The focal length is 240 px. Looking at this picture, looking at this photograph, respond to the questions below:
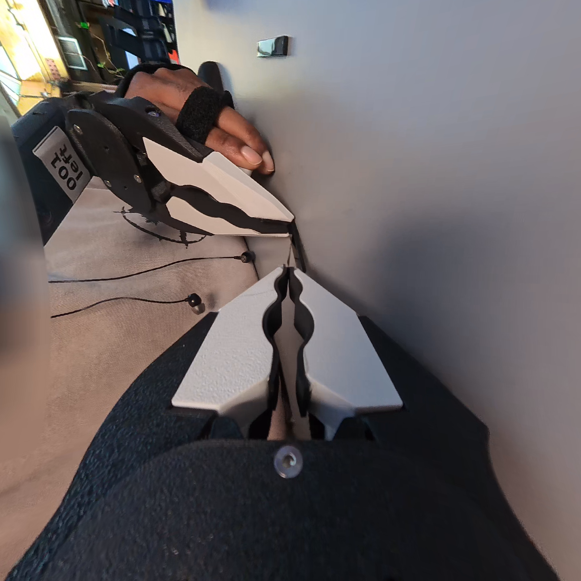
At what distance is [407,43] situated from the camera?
7.7cm

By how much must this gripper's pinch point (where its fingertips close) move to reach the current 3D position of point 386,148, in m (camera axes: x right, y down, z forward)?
(0.036, -0.039, -0.062)

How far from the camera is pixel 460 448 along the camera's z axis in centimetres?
5.5

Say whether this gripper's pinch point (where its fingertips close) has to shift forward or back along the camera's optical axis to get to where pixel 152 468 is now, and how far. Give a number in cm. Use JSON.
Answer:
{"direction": "back", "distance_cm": 10.4}

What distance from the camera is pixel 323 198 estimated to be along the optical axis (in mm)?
135

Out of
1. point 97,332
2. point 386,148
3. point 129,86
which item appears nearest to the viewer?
point 386,148

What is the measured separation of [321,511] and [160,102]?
9.12 inches

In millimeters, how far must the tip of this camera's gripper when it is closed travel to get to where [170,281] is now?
170

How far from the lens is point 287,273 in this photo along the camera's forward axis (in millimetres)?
126

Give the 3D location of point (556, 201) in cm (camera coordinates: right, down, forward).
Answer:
(5.8, -1.9, 5.3)

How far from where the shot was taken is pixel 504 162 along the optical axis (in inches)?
2.37

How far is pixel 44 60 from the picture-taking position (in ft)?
14.816

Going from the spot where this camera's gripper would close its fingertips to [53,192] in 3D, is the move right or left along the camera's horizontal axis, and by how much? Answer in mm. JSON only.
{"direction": "left", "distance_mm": 154}

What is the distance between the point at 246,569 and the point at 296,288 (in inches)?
3.72

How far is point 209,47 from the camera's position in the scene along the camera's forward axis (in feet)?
0.976

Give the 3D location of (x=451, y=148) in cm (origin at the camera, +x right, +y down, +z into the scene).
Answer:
(4.7, -4.1, 7.1)

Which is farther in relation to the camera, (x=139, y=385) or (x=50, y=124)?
(x=50, y=124)

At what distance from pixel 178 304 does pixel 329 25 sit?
0.238m

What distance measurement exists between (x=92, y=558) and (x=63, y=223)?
0.352 meters

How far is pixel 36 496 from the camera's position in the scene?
18.2 centimetres

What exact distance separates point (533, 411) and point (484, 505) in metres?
0.033

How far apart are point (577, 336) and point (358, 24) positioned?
123 mm

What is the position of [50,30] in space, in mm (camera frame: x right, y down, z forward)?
(-4256, -4621, 4326)

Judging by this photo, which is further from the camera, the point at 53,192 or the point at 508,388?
the point at 53,192

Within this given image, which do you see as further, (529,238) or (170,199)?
(170,199)

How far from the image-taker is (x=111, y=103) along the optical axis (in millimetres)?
140

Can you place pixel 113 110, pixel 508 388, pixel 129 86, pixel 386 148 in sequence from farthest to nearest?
pixel 129 86
pixel 113 110
pixel 386 148
pixel 508 388
